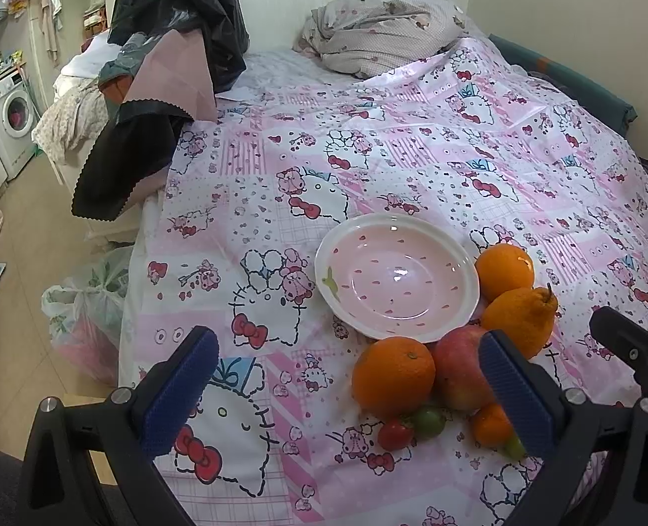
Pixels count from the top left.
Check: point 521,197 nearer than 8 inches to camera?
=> nope
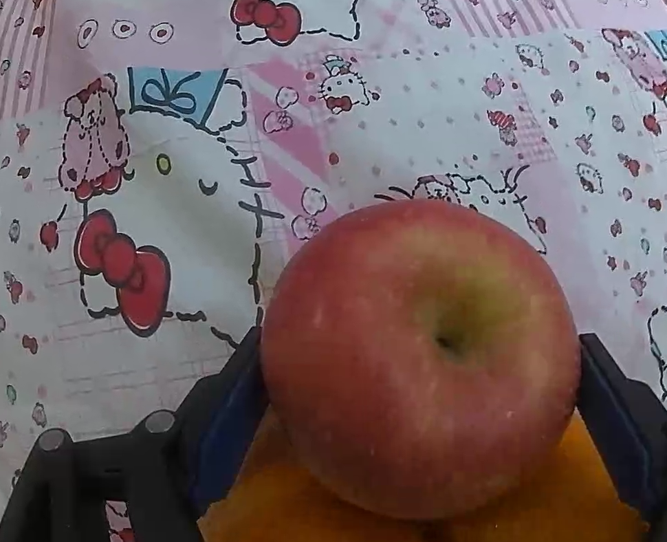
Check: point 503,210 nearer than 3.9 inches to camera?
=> nope
